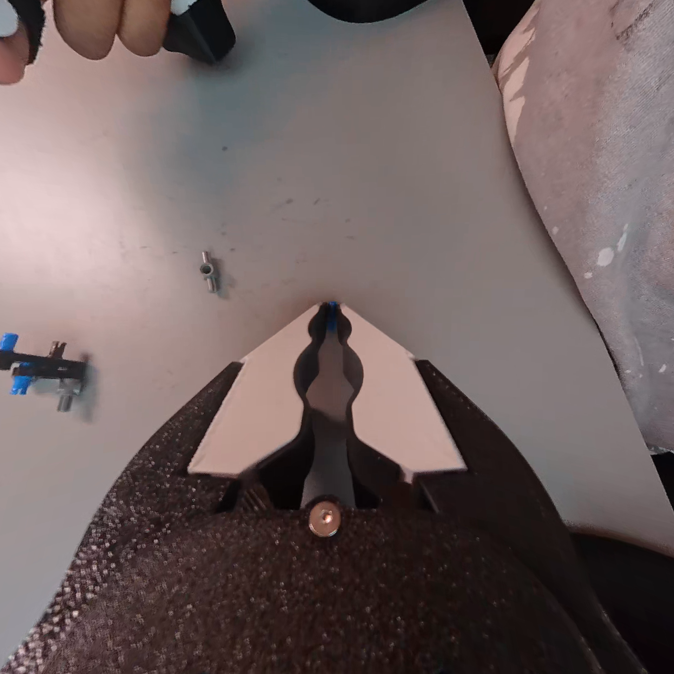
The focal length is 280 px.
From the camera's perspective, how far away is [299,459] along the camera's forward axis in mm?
70

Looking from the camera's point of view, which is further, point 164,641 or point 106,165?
point 106,165

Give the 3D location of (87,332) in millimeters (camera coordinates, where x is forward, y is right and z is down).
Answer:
(148, -131, -2)

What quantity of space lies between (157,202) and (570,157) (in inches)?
8.75

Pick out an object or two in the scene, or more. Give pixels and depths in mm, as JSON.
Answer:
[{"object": "grey connector", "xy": [209, 271], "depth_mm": 153}, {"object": "grey table", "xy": [364, 164], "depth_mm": 171}]

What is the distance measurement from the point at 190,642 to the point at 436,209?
0.628 feet

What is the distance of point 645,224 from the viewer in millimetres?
123

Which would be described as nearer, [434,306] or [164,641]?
[164,641]

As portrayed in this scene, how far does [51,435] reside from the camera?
139 millimetres

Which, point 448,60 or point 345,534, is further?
point 448,60

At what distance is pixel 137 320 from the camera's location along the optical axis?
151 millimetres

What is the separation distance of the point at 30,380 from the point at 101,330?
0.113 ft

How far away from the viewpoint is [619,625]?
11.7 centimetres

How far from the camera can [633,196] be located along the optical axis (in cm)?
12.4

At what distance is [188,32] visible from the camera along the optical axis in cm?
14.5

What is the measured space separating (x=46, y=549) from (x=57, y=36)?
0.295 metres

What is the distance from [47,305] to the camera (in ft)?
0.492

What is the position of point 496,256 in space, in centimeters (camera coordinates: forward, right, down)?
(16.4, 9.3, -4.6)
